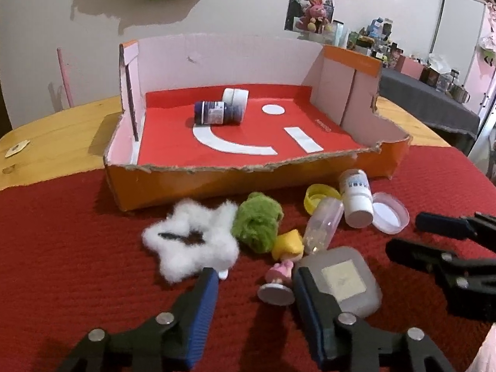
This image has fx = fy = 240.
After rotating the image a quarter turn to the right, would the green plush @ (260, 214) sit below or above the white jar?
Above
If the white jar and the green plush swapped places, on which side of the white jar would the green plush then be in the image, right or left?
Right
